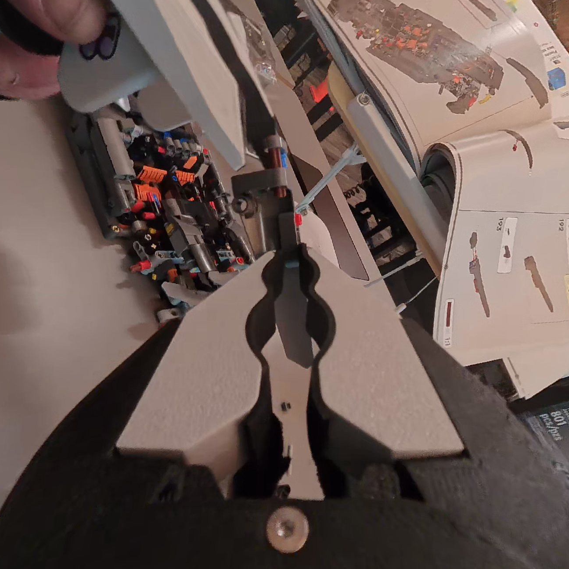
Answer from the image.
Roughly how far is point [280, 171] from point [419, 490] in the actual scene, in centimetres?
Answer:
12 centimetres
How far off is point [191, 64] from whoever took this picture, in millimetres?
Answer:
113 millimetres
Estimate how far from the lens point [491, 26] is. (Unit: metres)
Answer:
0.38 metres
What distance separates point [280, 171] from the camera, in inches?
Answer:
6 inches
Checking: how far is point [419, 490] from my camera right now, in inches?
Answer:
2 inches
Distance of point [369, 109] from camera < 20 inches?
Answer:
yes
